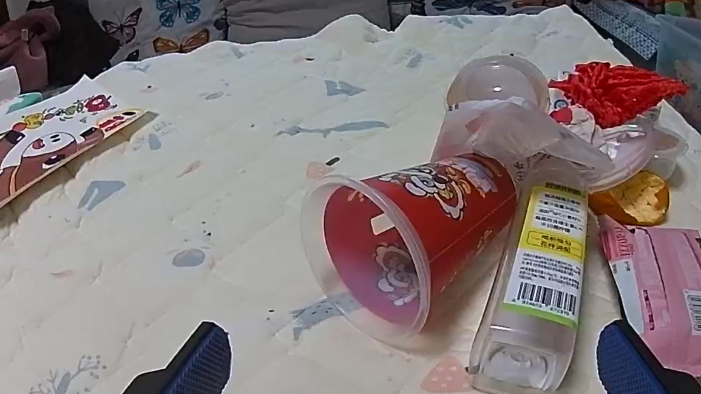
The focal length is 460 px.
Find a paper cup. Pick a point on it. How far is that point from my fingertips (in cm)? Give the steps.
Where the fingertips would meet: pixel (408, 316), depth ~ 13.1 cm
Paper cup: pixel (380, 260), depth ~ 28.0 cm
Ahead = object depth - fingertip depth = 28.0 - 13.1 = 14.9 cm
Right of the fingertips ~ -1.8 cm
Down from the fingertips ~ 0.4 cm
Total distance = sqrt(ahead**2 + right**2 + down**2) = sqrt(14.9**2 + (-1.8)**2 + 0.4**2) = 15.0 cm
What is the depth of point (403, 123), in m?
0.427
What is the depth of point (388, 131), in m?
0.415
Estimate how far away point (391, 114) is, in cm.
44.2
